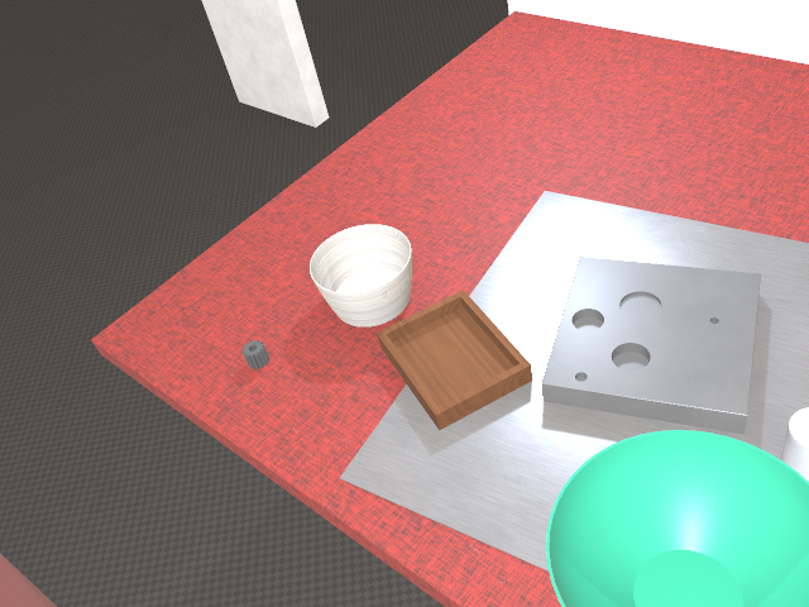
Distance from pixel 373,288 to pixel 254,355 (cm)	13.8
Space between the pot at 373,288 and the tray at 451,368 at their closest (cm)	2.4
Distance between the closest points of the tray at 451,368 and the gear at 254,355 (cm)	11.6
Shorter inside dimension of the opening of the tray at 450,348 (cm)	8.4
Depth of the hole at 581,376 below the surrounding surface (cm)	0.6
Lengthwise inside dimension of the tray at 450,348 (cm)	10.8
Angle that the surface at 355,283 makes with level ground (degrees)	1
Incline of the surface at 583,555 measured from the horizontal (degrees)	49
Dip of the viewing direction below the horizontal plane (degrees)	43
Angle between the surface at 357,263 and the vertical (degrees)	13
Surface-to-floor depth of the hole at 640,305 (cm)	0.4
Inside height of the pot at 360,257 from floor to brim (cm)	5.4
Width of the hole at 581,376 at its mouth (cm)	1.0
